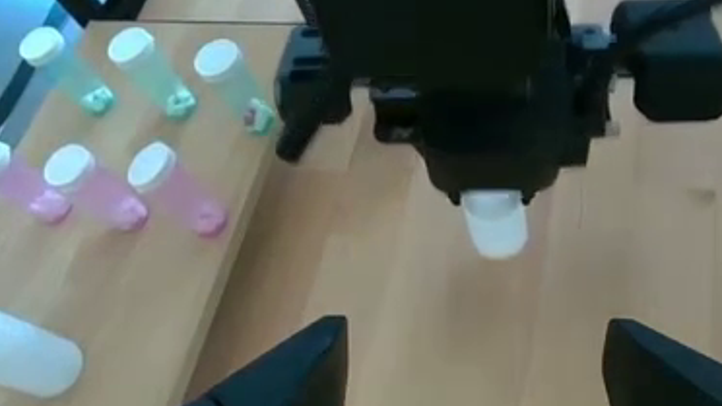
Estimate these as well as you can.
What's the depth to the point at (131, 337)? Report lengths in m. Number only.
0.367
What's the depth to the point at (183, 125)? Report lengths in m. Number only.
0.439
What's the depth to the point at (625, 179)? Report lengths in m. Number only.
0.379
What's the depth to the point at (404, 370)? Report lengths in m. Number only.
0.358
What's the depth to the point at (272, 133)? Report lengths in m. Number only.
0.416
